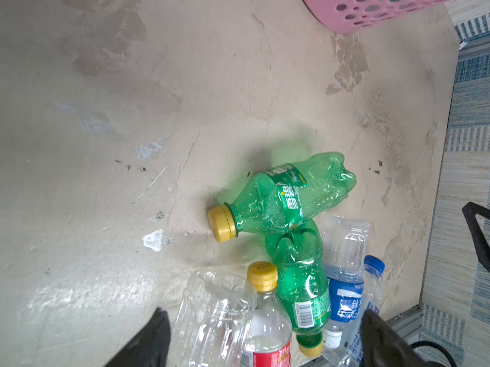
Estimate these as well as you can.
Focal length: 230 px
To reach the green bottle at (295, 248), the hand has to go right.
The gripper's remaining advance to be level with the pink bin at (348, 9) is 9.7 inches.
The arm's lateral step to align the jaws with the barcode at (304, 307) is 1.7 inches to the right.
The three-part move needed to put the fingertips on the green label at (286, 175) is 0.9 inches to the right, 0.0 inches up and 5.5 inches forward.
